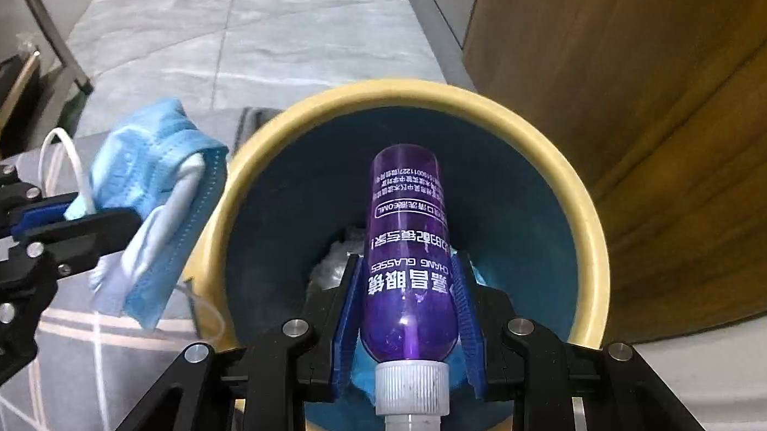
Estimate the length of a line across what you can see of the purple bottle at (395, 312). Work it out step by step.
Physical size ≈ 2.9 cm
Edge pixels: (363, 312), (455, 312)
Size in the image = 455 - 363 = 92 px
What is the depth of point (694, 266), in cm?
16.7
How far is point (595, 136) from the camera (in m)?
0.26
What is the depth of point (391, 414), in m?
0.08
